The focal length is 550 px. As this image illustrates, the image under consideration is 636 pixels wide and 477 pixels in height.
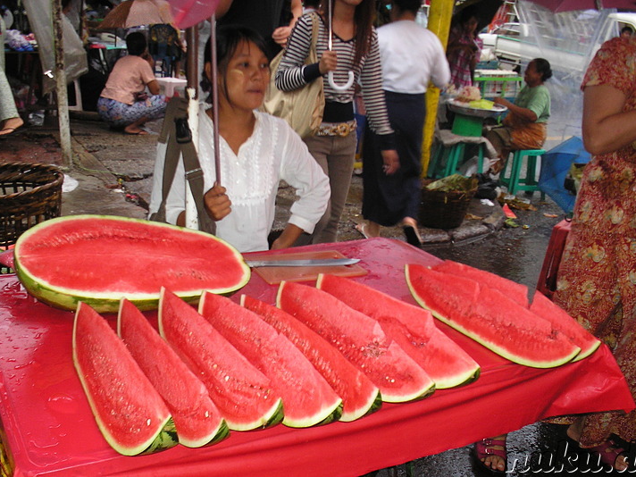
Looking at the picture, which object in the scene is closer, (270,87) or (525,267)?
(270,87)

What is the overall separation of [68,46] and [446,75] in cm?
482

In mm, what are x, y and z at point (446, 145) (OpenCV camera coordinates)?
(1682, -1227, 7200)

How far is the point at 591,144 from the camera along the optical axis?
7.84ft

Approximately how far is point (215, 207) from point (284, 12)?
3908 millimetres

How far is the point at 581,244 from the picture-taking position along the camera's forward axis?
104 inches

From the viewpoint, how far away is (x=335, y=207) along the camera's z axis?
3.92 meters

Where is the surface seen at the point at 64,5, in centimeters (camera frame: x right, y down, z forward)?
(-375, -344, 800)

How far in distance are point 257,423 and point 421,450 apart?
0.56m

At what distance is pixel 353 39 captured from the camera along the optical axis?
365cm

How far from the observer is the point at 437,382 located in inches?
56.8

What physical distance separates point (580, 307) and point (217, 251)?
71.7 inches

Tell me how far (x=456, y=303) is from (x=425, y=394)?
496 millimetres

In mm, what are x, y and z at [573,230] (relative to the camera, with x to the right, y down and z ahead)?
(1244, -37, 2677)

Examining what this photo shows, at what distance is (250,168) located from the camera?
2.60m

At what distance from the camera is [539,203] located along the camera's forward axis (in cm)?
762

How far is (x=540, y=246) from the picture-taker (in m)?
6.08

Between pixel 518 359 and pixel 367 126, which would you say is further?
pixel 367 126

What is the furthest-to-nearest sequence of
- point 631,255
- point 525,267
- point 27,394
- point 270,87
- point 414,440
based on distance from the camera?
point 525,267
point 270,87
point 631,255
point 414,440
point 27,394

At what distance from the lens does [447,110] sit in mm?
8318

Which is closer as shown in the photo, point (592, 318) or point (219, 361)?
point (219, 361)

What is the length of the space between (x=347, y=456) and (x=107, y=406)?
0.60 metres

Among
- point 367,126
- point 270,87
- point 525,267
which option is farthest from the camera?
point 525,267
